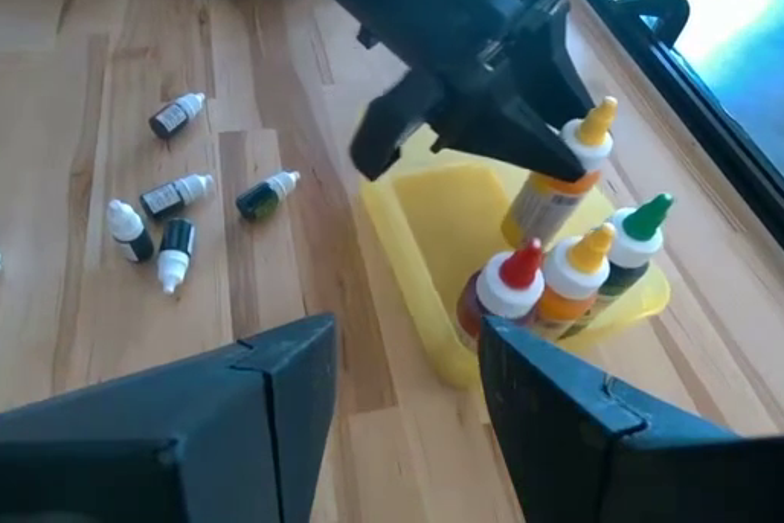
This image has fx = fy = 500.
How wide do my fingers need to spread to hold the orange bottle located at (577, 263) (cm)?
2.5
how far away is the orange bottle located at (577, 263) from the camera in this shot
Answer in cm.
22.4
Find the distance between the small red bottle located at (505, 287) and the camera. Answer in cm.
22.4
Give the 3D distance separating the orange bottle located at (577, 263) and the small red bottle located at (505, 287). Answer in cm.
3.5
